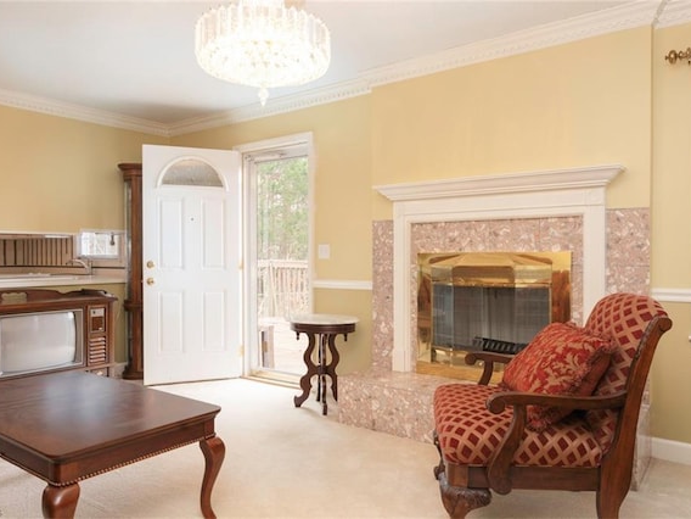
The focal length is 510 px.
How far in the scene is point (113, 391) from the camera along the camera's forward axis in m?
2.50

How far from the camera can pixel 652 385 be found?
2899 millimetres

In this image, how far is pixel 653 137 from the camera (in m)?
2.89

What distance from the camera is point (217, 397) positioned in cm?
412

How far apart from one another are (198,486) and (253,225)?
9.43ft

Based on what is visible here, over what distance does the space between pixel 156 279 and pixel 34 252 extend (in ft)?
4.15

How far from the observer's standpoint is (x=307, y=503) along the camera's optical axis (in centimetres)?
233

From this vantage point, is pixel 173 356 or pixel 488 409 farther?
pixel 173 356

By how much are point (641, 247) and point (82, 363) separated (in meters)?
4.22

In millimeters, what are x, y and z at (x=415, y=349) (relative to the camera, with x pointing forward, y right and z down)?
(3654, 502, 643)

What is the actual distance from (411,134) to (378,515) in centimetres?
250

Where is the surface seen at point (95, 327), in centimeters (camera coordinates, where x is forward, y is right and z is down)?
(430, -214, 58)

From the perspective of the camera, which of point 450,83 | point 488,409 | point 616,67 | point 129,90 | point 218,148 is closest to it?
point 488,409

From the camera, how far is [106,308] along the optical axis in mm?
4368

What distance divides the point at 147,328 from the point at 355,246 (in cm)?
204

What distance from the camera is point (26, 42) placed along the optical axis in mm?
3271

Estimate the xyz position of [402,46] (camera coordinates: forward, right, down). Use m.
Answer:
(3.41, 0.38, -1.42)

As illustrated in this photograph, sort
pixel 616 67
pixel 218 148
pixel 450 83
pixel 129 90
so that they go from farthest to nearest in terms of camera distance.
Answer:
pixel 218 148 > pixel 129 90 > pixel 450 83 > pixel 616 67

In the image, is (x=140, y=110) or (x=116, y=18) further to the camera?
(x=140, y=110)

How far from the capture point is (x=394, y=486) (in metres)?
2.49

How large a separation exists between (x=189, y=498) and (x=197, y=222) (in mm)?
2851

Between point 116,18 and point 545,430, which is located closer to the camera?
point 545,430

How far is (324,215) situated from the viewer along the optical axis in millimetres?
4338
